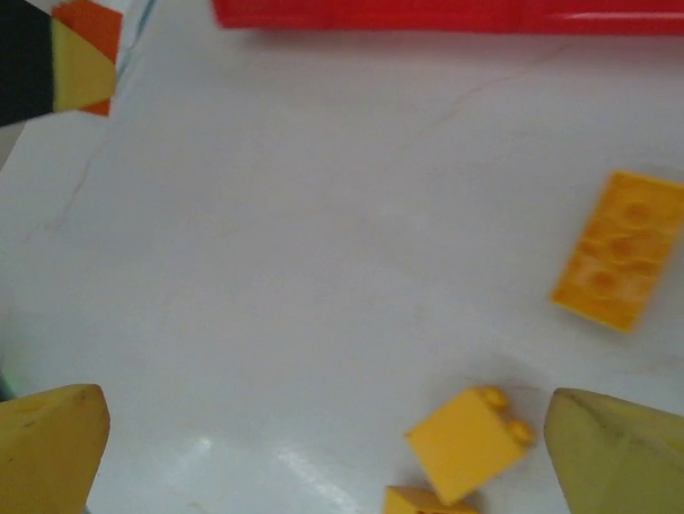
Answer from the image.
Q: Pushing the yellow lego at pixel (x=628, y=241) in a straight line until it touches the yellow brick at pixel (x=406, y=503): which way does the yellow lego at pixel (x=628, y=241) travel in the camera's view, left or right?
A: left
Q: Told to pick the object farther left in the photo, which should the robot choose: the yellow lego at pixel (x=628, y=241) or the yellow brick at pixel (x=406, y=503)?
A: the yellow brick
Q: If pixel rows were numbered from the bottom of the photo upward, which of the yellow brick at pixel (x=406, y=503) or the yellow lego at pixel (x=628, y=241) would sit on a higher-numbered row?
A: the yellow lego
